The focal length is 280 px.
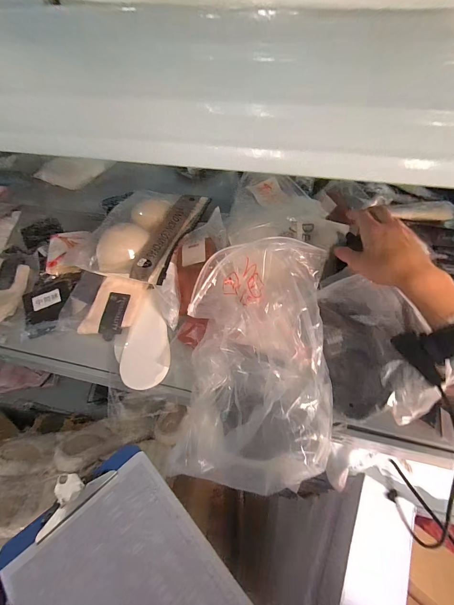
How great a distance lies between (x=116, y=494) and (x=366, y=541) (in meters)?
0.530

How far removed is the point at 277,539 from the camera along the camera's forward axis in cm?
79.2

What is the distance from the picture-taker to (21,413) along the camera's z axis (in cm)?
94.4

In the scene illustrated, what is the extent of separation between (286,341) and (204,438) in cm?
17.7

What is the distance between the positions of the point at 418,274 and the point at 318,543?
683mm

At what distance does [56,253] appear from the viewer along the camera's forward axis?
58.5cm

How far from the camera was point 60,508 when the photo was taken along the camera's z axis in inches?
15.74

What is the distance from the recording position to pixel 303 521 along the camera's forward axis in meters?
0.741

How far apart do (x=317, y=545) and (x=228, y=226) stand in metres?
0.761

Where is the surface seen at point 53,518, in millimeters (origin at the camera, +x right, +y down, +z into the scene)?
(-245, 306, 392)

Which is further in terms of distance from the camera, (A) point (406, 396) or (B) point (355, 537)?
(B) point (355, 537)

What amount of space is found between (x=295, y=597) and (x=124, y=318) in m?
0.710

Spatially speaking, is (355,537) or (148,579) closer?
(148,579)

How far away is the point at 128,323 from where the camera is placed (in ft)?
1.624

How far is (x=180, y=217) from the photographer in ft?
2.041

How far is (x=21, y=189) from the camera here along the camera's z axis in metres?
0.841

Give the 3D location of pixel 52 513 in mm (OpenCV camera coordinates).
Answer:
(-250, 301, 397)

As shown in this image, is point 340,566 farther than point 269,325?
Yes

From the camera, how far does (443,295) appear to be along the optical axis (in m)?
0.313

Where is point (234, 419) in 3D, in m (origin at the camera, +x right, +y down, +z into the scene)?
(0.010, 0.160, 0.377)

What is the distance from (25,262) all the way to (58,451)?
0.456 meters
